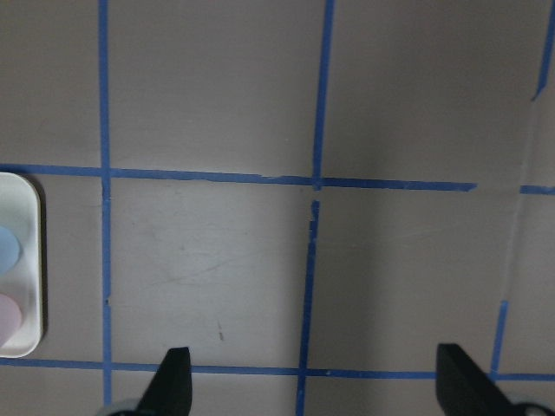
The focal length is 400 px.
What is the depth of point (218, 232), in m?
0.474
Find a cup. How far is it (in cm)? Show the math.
Location: (10, 249)
Opposite edges: (9, 230), (9, 269)
Size in pixels = 269 − 230 = 39 px
Real size ≈ 4.5 cm
Depth = focal length × real size / size in pixels = 400 × 4.5 / 39 = 46.2 cm
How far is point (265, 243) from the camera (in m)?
0.477
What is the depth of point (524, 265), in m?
0.487
